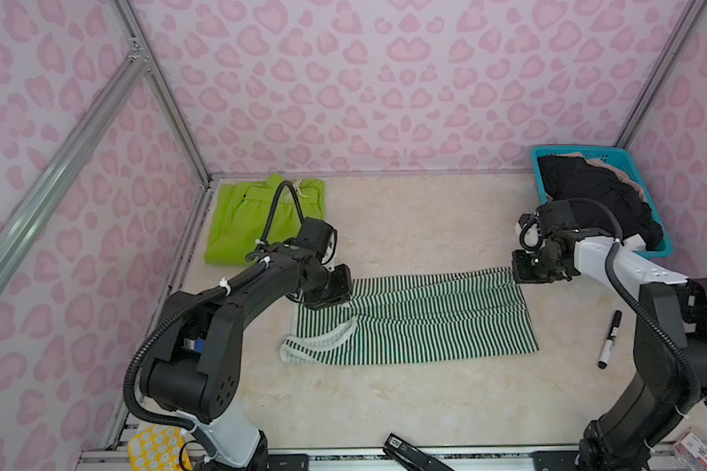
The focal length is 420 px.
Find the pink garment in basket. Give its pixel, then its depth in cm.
(596, 161), 114.7 cm
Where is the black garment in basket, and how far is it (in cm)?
(632, 218), 99.3 cm
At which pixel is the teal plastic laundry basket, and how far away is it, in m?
(621, 161), 1.132 m
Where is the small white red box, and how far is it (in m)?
(690, 452), 0.753 m
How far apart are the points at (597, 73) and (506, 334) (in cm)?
66.6
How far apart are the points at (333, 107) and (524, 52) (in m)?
0.48
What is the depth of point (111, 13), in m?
0.87
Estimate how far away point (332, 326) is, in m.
0.93
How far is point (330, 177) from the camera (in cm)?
122.9
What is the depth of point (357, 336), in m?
0.92
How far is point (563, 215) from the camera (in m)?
0.78
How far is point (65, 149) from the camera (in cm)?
73.0
